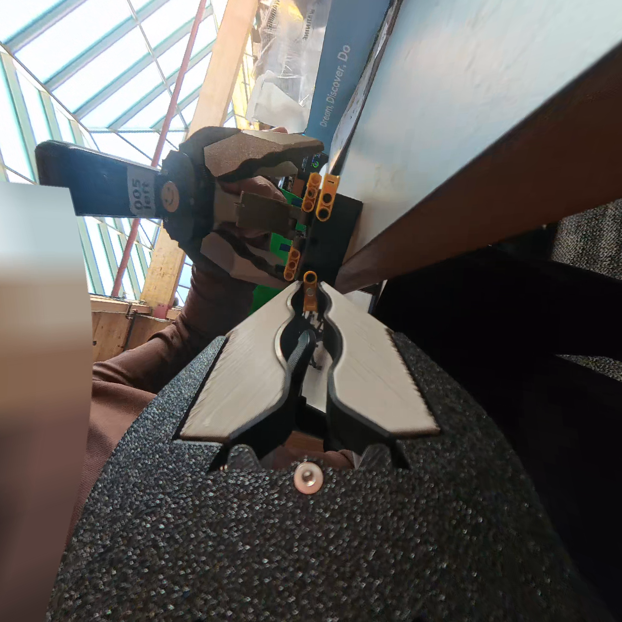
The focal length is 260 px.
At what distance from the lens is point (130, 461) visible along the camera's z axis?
0.190ft

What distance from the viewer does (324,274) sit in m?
0.16

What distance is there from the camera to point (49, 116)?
4492 mm

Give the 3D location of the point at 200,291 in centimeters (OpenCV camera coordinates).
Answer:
(-15.5, -2.7, 36.4)

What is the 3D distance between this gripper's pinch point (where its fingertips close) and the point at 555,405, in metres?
0.22

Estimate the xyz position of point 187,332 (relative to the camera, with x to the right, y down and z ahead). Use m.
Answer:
(-0.193, 0.033, 0.407)

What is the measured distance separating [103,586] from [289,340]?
2.82 inches

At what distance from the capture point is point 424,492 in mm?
50

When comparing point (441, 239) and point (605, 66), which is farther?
point (441, 239)

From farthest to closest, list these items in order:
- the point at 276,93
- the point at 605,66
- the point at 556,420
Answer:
the point at 276,93 → the point at 556,420 → the point at 605,66

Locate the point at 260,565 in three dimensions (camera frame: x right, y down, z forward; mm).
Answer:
(-8, 40, 41)

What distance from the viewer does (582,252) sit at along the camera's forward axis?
26.04 inches

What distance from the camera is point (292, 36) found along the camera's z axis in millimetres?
349

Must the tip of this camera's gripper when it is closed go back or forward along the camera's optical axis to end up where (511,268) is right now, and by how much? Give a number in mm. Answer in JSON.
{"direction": "forward", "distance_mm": 162}

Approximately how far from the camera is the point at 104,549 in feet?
0.15

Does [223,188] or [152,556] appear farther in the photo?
[223,188]

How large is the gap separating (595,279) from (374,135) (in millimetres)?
335

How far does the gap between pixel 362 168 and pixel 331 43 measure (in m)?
0.24

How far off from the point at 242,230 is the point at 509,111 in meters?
0.23

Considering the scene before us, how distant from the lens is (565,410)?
0.654ft

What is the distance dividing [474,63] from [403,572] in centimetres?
11.0

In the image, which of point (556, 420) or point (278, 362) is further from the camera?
point (556, 420)

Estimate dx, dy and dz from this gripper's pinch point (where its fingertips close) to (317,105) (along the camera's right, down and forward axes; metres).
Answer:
(0.010, -0.295, 0.240)

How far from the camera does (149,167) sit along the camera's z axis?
227mm

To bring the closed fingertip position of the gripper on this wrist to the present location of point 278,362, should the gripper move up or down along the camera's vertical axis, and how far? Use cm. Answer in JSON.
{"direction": "down", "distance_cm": 3.0}

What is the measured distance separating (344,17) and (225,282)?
311mm

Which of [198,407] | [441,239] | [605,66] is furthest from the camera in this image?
[441,239]
